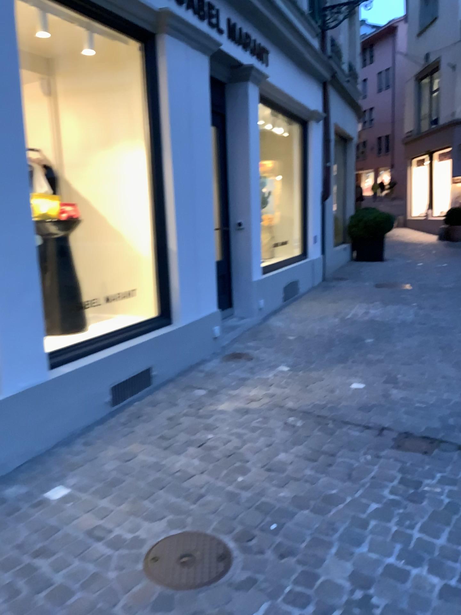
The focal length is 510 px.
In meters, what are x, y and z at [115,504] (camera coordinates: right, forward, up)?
(-0.51, 2.30, -0.91)

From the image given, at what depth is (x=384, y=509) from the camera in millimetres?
2209

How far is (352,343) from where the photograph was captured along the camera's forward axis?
15.4ft

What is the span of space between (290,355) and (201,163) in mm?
1786

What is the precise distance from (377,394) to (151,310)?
1.89m

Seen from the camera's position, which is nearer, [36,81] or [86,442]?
[86,442]

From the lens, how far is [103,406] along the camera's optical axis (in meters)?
3.28

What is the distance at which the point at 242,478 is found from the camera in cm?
250

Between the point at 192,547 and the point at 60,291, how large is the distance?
2.16 m

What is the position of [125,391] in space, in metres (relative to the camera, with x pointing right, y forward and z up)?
(-0.71, 3.50, -0.62)

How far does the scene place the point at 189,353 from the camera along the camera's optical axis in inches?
164

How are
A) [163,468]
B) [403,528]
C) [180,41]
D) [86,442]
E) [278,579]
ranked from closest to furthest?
[278,579]
[403,528]
[163,468]
[86,442]
[180,41]

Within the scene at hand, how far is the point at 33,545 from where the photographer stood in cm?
203

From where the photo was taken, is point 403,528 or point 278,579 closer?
point 278,579

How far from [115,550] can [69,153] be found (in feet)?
10.8

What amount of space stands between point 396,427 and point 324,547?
3.93 feet

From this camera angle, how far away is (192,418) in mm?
3195

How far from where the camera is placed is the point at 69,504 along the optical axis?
2299 millimetres

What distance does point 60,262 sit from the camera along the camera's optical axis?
359 cm

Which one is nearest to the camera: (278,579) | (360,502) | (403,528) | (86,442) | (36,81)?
(278,579)

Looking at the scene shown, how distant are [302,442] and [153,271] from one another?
1.91 metres

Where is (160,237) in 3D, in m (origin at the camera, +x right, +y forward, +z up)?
(-0.54, 4.06, 0.50)

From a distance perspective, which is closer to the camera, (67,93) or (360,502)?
(360,502)
